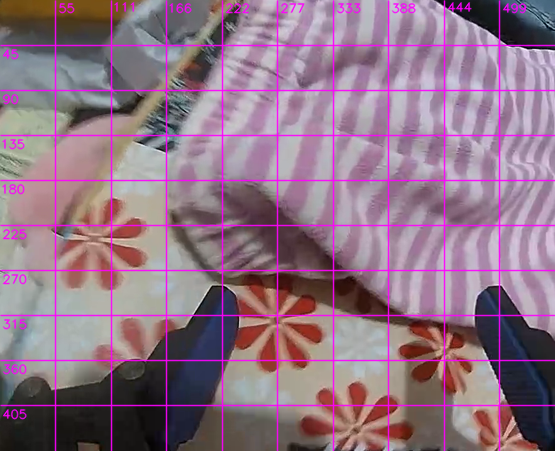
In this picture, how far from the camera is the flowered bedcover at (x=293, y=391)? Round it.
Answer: About 13cm.
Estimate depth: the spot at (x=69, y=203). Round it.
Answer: About 38cm.
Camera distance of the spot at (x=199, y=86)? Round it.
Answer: About 18cm.
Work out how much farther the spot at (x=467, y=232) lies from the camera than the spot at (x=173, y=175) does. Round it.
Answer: About 2cm.
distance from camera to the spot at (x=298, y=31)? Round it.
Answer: About 16cm.
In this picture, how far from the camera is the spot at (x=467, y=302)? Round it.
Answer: About 15cm.
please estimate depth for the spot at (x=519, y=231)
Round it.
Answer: About 16cm.
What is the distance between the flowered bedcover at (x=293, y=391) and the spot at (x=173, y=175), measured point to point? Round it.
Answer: About 9cm.
